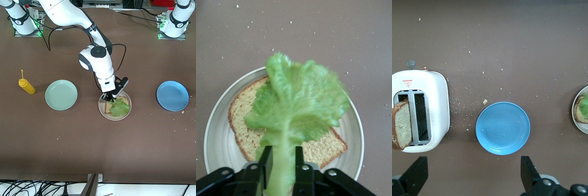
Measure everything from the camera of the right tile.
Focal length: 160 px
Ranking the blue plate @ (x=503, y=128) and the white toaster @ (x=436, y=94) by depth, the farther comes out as the blue plate.
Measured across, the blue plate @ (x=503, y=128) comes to 20.0 centimetres.
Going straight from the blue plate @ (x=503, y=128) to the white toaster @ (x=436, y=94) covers 28.6 centimetres.
